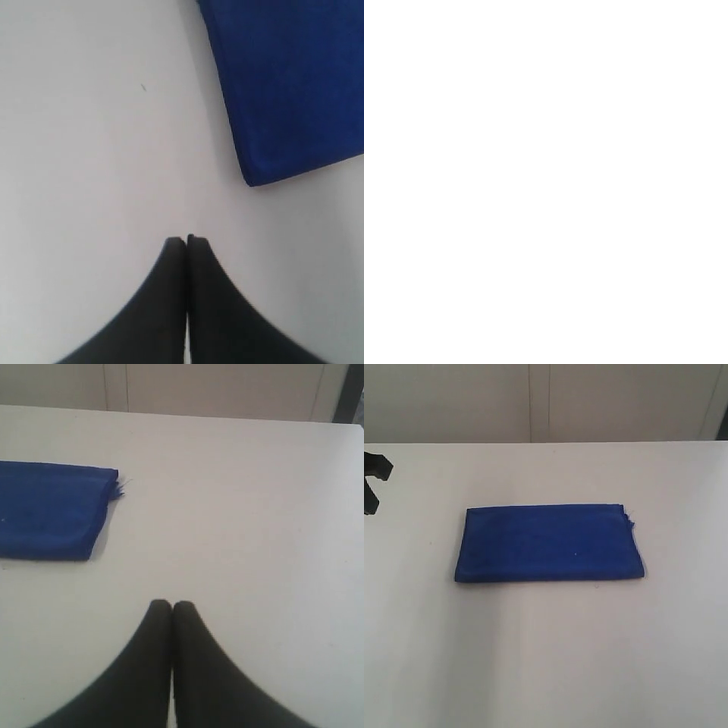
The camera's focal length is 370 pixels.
* **the blue towel near (13, 508) distance to camera:** 41.8cm
* **pixel (123, 689) depth estimate:** 7.1cm
* **distance camera to pixel (241, 545):** 39.9cm
* **distance from pixel (341, 557) to the blue towel near (13, 508):** 35.8cm
